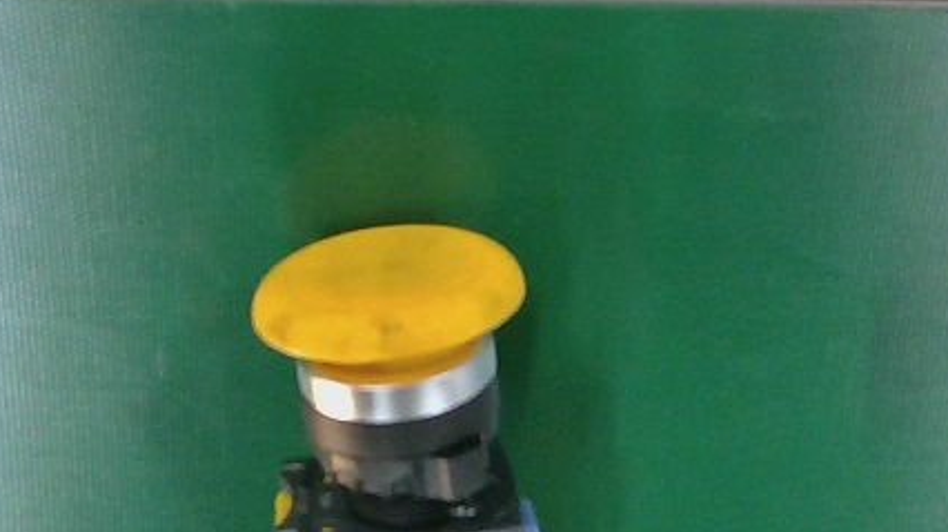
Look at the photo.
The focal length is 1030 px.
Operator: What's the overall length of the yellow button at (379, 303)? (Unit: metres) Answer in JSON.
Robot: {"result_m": 0.041}
